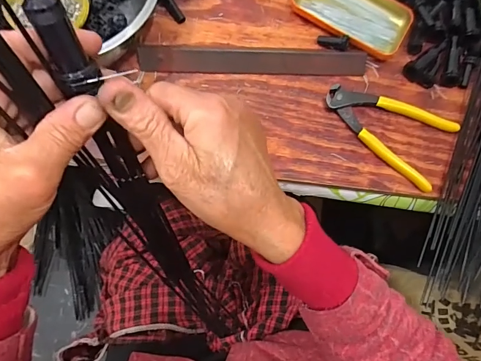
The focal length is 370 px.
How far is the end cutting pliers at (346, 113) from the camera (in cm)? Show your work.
Opposite edges: (334, 85), (430, 192)
True size across the line of sight ≈ 17.2 cm
Apparent size = √((430 − 334)² + (192 − 85)²) = 144 px
Distance = focal length × true size / apparent size = 370 × 17.2 / 144 = 44.2 cm
